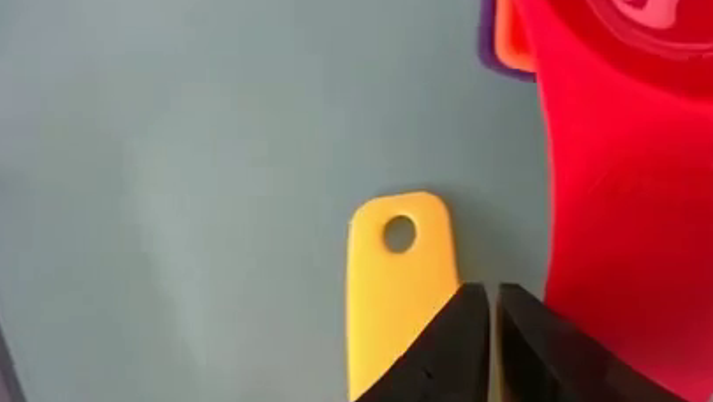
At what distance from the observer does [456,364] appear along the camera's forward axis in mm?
71

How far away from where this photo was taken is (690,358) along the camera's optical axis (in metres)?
0.089

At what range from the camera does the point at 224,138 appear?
17.8 centimetres

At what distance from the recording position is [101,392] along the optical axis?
211 millimetres

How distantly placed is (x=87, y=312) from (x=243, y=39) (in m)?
0.110

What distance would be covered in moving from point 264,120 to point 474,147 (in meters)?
0.063

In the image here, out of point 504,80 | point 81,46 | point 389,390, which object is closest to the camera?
point 389,390

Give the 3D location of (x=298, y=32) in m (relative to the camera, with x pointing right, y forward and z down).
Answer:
(-0.016, 0.164, -0.047)

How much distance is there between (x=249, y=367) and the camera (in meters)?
0.185

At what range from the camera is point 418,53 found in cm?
15.1

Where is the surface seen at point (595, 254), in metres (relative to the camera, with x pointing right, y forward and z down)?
(0.039, 0.087, 0.009)

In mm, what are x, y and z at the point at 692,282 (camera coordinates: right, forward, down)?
(55, 86, 13)

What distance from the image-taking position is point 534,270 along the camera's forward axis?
5.68 inches

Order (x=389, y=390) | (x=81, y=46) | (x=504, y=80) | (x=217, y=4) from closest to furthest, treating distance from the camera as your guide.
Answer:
(x=389, y=390), (x=504, y=80), (x=217, y=4), (x=81, y=46)

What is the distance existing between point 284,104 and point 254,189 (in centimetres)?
2.7

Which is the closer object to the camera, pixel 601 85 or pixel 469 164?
pixel 601 85

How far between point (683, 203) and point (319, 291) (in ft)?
0.364

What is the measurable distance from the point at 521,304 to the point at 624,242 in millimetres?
19

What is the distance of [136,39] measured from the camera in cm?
18.6

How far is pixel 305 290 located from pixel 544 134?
0.272 feet

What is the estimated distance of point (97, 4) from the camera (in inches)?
7.47

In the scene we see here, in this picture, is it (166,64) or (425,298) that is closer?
(425,298)
